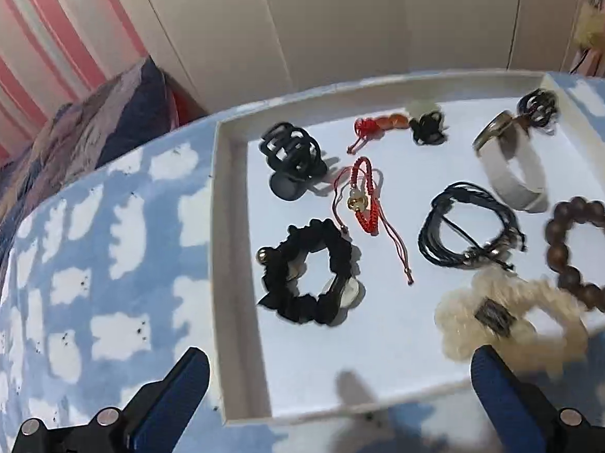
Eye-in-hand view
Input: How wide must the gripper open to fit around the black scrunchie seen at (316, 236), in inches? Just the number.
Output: 2.3
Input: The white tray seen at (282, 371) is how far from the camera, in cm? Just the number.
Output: 19.4
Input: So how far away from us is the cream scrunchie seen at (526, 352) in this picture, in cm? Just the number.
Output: 14.3
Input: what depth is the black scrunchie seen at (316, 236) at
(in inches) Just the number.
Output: 8.4
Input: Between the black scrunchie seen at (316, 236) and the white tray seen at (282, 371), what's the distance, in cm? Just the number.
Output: 9.2
